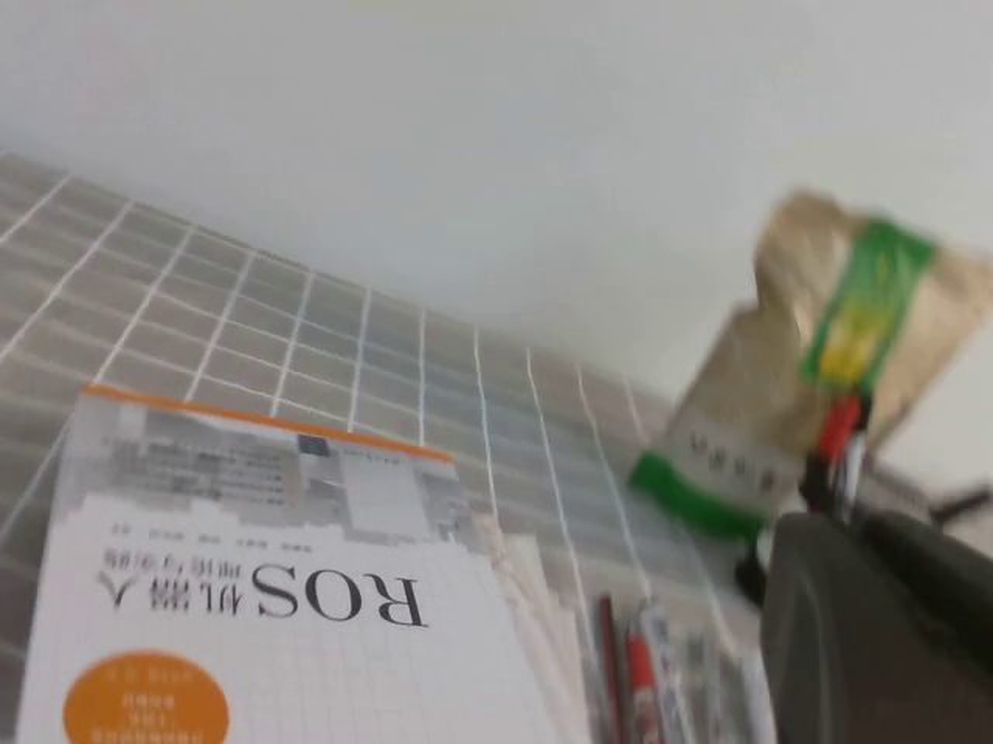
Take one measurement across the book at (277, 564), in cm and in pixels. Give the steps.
Actual size ≈ 18.8 cm
Edge pixels: (42, 564), (491, 564)
Size in pixels = 491 − 42 = 449 px
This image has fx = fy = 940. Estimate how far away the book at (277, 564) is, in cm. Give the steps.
Depth = focal length × actual size / size in pixels = 940 × 18.8 / 449 = 39.4 cm
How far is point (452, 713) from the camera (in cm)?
35.3
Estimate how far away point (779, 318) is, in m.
0.594
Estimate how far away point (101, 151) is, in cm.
74.9
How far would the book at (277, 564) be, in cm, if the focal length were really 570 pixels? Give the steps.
Depth = focal length × actual size / size in pixels = 570 × 18.8 / 449 = 23.9 cm
